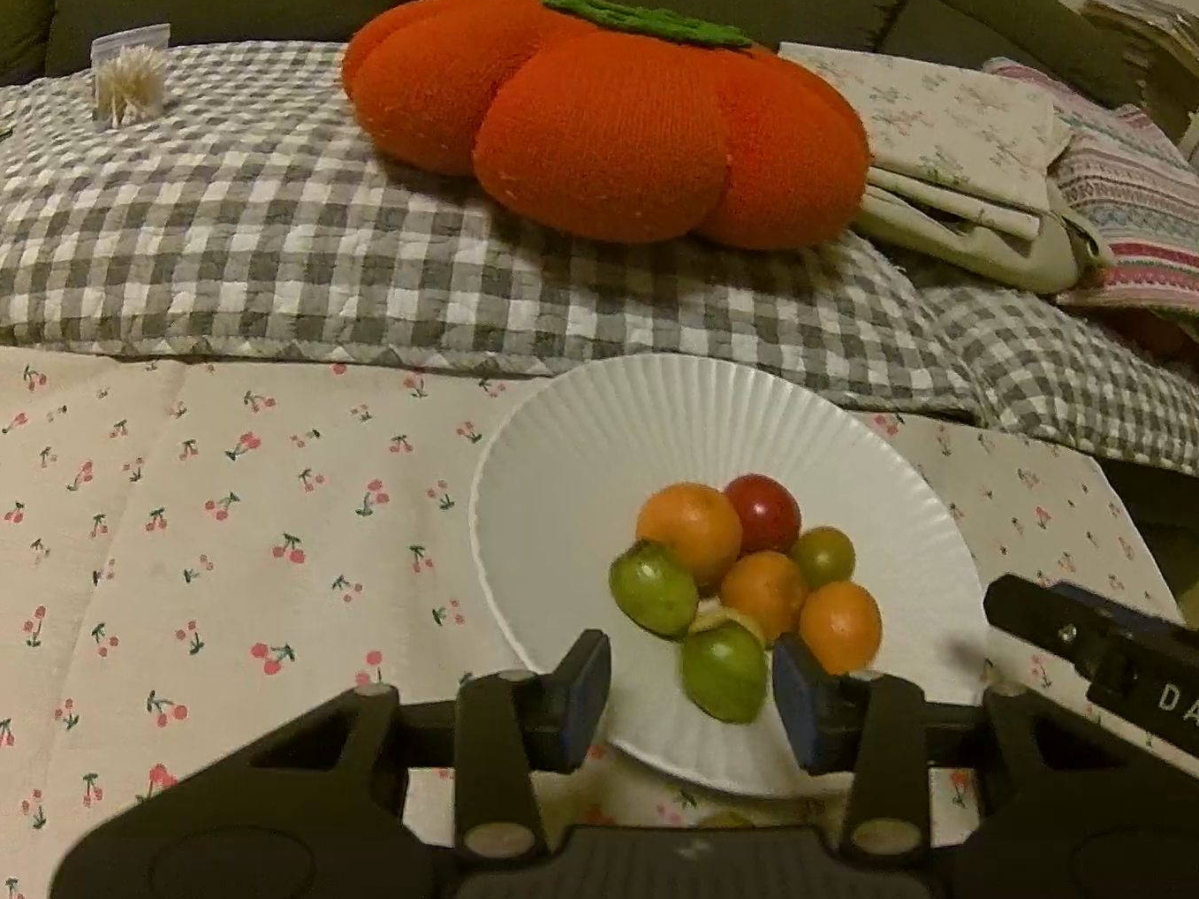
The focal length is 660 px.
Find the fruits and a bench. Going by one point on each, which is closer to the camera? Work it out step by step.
Fruits: at (746, 576), depth: about 24.8 cm
Bench: at (216, 516), depth: about 21.9 cm
Comparison: 21.9 < 24.8
Closer to the camera: bench
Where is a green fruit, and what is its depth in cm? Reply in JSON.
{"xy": [723, 672], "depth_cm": 20.3}
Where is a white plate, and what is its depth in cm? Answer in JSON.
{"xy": [559, 444], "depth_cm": 26.5}
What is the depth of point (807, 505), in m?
0.311
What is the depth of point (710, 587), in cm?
25.4
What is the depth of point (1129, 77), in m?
0.809
